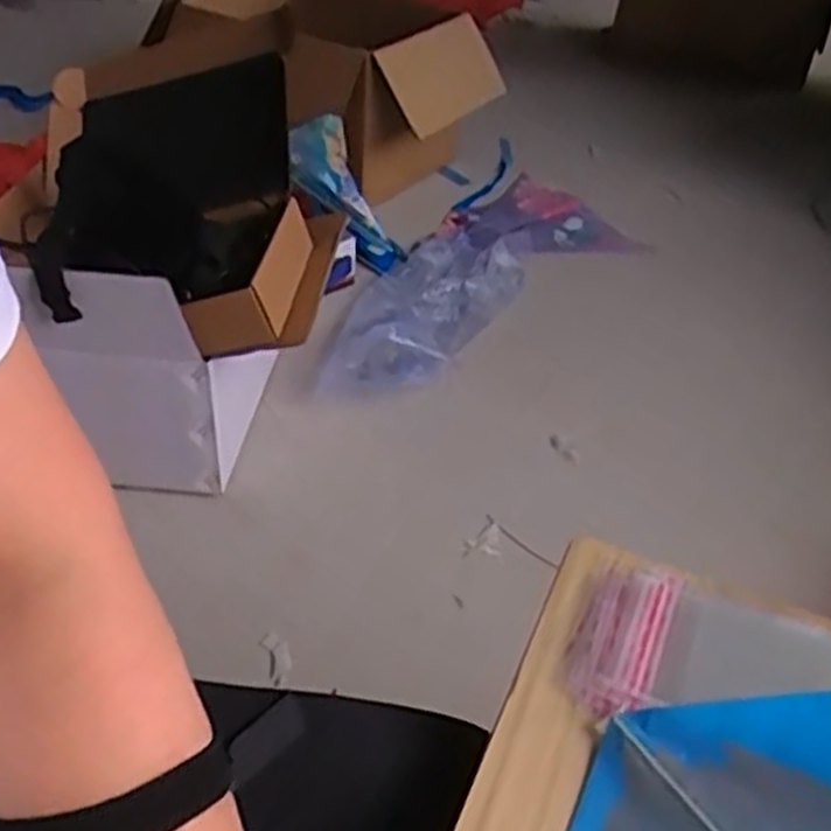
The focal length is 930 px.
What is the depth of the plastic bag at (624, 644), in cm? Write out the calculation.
Edges: (638, 568), (598, 721)
Real size ≈ 9.2 cm
Size in pixels = sqrt((638 - 598)^2 + (721 - 568)^2) = 158 px
Depth = focal length * real size / size in pixels = 930 * 9.2 / 158 = 54.2 cm
